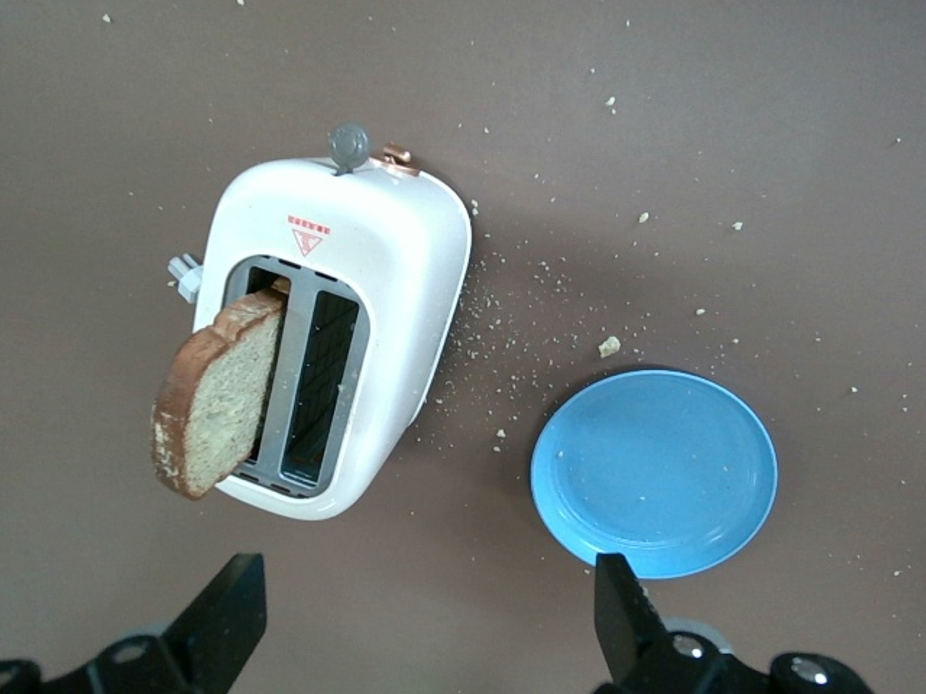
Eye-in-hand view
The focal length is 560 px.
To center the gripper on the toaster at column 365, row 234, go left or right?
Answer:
Left
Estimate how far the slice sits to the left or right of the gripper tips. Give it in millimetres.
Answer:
Left 123 mm
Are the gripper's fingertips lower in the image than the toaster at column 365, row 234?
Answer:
Yes
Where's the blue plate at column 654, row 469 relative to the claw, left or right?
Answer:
Right
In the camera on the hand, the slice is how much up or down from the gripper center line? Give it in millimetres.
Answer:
Up 25 mm
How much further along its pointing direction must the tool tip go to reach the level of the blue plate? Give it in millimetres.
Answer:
About 318 mm
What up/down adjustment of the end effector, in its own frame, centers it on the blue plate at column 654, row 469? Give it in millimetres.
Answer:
Down 67 mm
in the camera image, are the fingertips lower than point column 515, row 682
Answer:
No
